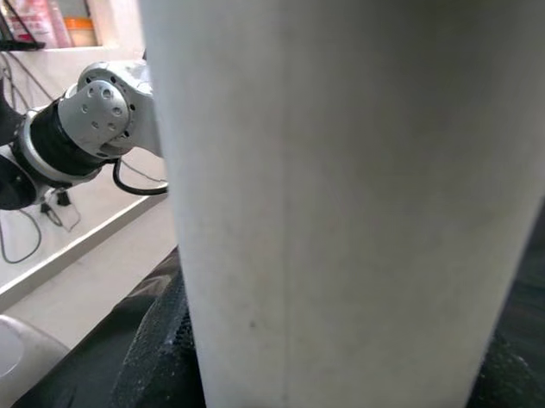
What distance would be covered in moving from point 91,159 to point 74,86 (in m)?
0.058

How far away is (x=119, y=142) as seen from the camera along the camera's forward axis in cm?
27.6

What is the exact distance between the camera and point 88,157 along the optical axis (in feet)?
0.927

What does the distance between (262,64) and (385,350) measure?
4.6 centimetres

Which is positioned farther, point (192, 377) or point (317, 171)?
point (192, 377)

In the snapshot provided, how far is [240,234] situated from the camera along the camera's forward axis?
51mm

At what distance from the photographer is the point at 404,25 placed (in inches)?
1.45

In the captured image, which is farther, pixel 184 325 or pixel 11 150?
pixel 11 150

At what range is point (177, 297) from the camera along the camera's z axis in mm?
71

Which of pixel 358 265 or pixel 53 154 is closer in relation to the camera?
pixel 358 265

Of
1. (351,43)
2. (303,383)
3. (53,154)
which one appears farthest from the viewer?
(53,154)

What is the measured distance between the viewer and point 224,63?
0.042 meters

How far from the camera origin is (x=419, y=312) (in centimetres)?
5.2

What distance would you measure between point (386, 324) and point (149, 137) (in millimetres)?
254

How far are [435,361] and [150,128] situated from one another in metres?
0.255

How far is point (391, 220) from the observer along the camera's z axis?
1.79 inches

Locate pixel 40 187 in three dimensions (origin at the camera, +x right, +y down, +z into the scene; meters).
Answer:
(-0.196, -0.014, 0.292)

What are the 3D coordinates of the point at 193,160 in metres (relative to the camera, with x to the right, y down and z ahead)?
(-0.011, -0.006, 0.051)

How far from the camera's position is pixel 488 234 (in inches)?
1.90

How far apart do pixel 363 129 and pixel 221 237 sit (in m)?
0.026

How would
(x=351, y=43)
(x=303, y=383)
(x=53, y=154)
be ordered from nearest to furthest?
(x=351, y=43) < (x=303, y=383) < (x=53, y=154)

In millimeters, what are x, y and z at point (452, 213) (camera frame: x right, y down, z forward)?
(24, 1, 45)
